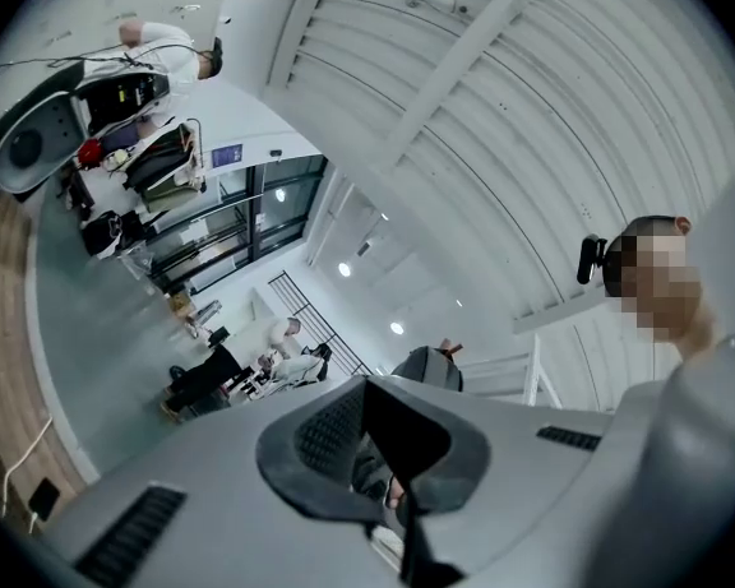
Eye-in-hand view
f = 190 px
Prompt: What's the distance to point [222, 228] from the camera position?
A. 3.37 metres
B. 28.68 metres
C. 14.05 metres
D. 6.88 metres
Response: A

Prompt: What's the distance to point [389, 309] from the camera position?
A. 4.17 metres
B. 6.20 metres
Response: B

Prompt: What's the distance to point [297, 143] from the camera position?
A. 2.60 metres
B. 5.33 metres
Response: A

Prompt: What's the distance to point [388, 306] from the camera position?
A. 6.18 metres
B. 3.75 metres
C. 10.20 metres
Response: A

Prompt: What's the distance to point [442, 323] from the camera position?
A. 7.85 metres
B. 5.15 metres
C. 11.95 metres
D. 18.21 metres
Response: B

Prompt: What's the distance to point [371, 330] from the camera position?
A. 4.03 metres
B. 2.26 metres
C. 7.18 metres
Response: C

Prompt: What's the as-the-crow-flies distance from point [371, 330] to point [378, 327]?
A. 0.32 metres
B. 0.09 metres
C. 0.16 metres
D. 0.04 metres
Response: A

